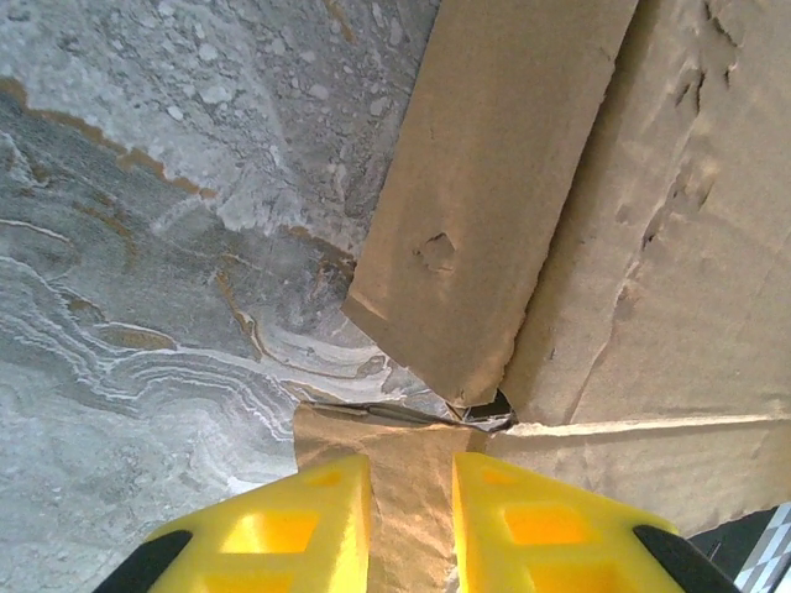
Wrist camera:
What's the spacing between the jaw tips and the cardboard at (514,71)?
The fingertips are 8.0cm from the cardboard at (514,71).
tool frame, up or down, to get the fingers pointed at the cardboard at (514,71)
Move the gripper up.
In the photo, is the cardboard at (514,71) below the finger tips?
No.
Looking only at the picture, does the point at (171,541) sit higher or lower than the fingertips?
In the picture, the point at (171,541) appears lower than the fingertips.
